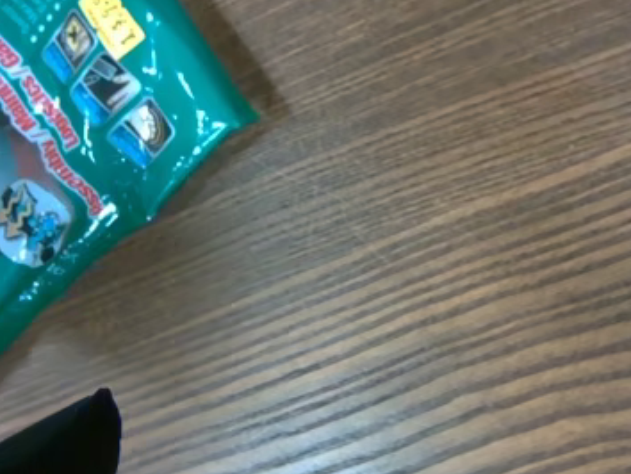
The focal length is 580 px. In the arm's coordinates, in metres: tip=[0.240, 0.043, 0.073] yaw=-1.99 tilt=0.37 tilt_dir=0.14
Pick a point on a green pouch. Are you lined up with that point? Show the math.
Green pouch: pixel (36, 98)
Where the gripper would land: (453, 296)
Gap right in the image ~ -0.131 m
Gap up in the image ~ 0.060 m
Image right, in the arm's axes = (cos(yaw), sin(yaw)) = (cos(-1.99), sin(-1.99)) = (-0.407, -0.913)
Image up, in the arm's axes = (-sin(yaw), cos(yaw)) = (0.913, -0.407)
Move = gap right * image right + gap up * image up = -0.131 * (-0.407, -0.913) + 0.060 * (0.913, -0.407) = (0.108, 0.095) m
New position = tip + move = (0.240, 0.043) + (0.108, 0.095) = (0.348, 0.138) m
Distance to move = sqrt(0.108**2 + 0.095**2) = 0.144 m
Lined up (within 0.02 m)? 0.144 >= 0.02, so no
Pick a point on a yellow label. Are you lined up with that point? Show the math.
Yellow label: pixel (111, 20)
Where the gripper would land: (453, 296)
Gap right in the image ~ -0.100 m
Gap up in the image ~ 0.082 m
Image right, in the arm's axes = (cos(yaw), sin(yaw)) = (cos(-1.99), sin(-1.99)) = (-0.407, -0.913)
Image up, in the arm's axes = (-sin(yaw), cos(yaw)) = (0.913, -0.407)
Move = gap right * image right + gap up * image up = -0.100 * (-0.407, -0.913) + 0.082 * (0.913, -0.407) = (0.116, 0.058) m
New position = tip + move = (0.240, 0.043) + (0.116, 0.058) = (0.356, 0.101) m
Distance to move = sqrt(0.116**2 + 0.058**2) = 0.130 m
Lined up (within 0.02 m)? 0.130 >= 0.02, so no
